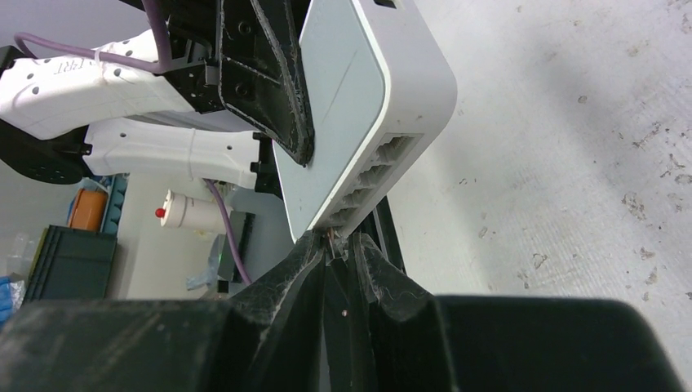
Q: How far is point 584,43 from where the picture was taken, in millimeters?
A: 311mm from the camera.
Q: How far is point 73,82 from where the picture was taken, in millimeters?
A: 311mm from the camera.
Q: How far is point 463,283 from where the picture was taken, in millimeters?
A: 353mm from the camera.
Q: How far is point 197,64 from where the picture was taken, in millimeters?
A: 277mm from the camera.
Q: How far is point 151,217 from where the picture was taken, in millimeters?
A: 2381mm from the camera.
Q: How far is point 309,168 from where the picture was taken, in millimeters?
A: 141mm from the camera.
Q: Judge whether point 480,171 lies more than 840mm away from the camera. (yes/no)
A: no
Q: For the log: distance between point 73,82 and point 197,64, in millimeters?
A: Roughly 129mm in a straight line.
